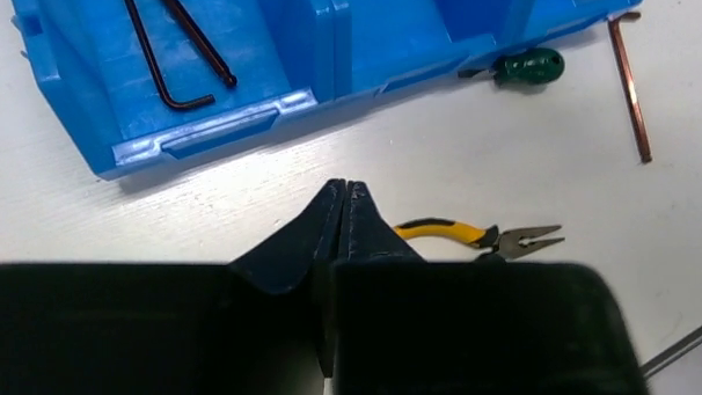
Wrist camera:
Operator: Would you agree or disagree with calling it a mistake to say the loose hex key at (631, 89) is left of the gripper from the camera's view?
Robot: agree
Operator: Which side should I shove the blue tray at (198, 134) from, left or right, so it slides out of the frame across the more distant side edge?
Robot: left
Operator: If this image is rotated 90 degrees clockwise, would the loose hex key at (631, 89) end up below or above the gripper?
Robot: below
